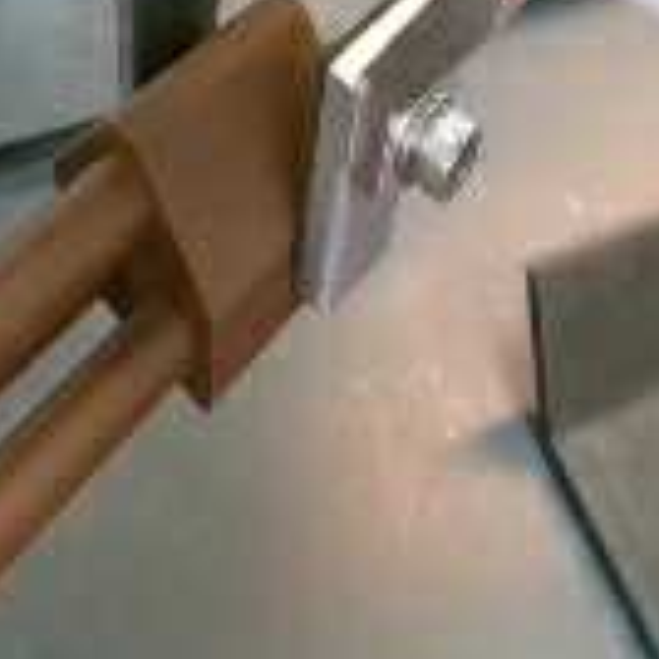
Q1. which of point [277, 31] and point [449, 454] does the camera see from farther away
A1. Point [449, 454] is further away.

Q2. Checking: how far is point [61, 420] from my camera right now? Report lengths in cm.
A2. Estimated at 12.0 cm.

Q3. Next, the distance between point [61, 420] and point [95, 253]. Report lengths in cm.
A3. They're about 2.1 cm apart.

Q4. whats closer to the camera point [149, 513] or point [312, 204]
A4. Point [312, 204] is closest.

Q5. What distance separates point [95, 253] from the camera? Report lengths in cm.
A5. 12.0 cm from the camera.

